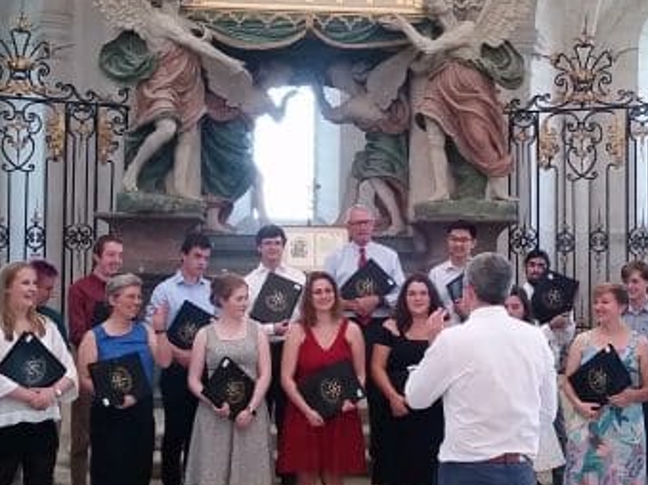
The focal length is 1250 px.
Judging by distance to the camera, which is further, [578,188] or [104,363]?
[578,188]

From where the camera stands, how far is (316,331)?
648cm

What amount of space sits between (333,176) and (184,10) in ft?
31.6

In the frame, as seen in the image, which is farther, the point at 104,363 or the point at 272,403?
the point at 272,403

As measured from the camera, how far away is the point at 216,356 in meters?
6.51

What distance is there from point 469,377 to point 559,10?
18.4 m

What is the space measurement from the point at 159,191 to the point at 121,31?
1358 millimetres

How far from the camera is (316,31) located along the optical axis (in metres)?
10.4

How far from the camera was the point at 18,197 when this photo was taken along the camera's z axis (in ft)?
60.8

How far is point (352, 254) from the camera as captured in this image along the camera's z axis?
8.28 meters

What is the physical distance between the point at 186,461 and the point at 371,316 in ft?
4.54

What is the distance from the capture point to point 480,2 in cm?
1051

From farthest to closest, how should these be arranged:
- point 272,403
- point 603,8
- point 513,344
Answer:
point 603,8 > point 272,403 > point 513,344

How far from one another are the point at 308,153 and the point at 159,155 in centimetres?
966

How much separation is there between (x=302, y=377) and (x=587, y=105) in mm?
5124

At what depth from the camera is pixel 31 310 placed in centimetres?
583

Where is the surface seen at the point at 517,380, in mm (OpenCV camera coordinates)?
(689, 494, 4441)

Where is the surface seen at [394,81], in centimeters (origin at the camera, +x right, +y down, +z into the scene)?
(61, -139, 1073)

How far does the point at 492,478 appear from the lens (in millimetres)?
4396

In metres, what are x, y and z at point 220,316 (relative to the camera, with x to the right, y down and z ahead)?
(-0.55, 0.39, 6.71)

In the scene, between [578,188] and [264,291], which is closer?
[264,291]

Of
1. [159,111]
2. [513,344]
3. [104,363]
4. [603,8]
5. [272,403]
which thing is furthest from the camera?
[603,8]

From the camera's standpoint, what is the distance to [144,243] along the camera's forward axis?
34.2ft
